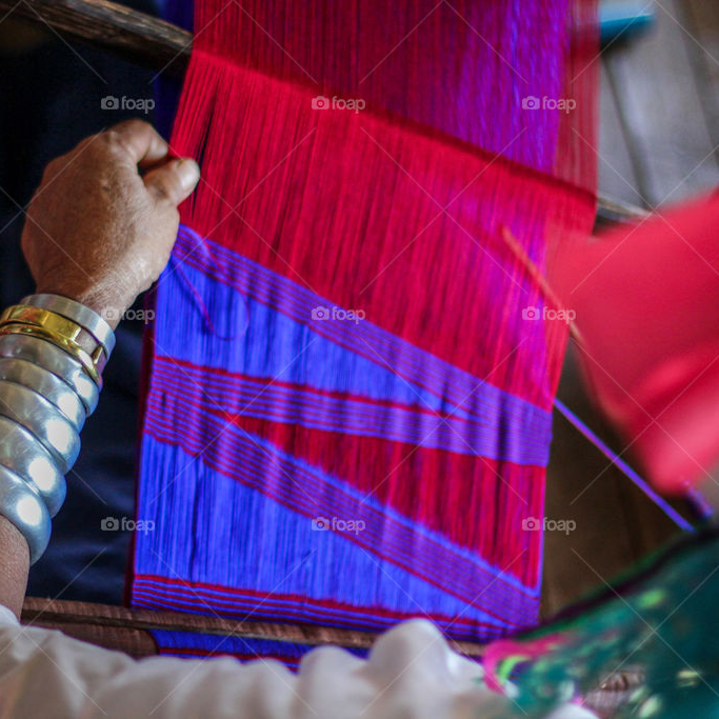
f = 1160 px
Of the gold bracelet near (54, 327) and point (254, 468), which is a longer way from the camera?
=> point (254, 468)
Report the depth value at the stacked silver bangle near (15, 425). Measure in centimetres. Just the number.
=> 64.3
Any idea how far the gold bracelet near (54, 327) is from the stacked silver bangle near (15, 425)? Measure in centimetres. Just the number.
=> 7.1
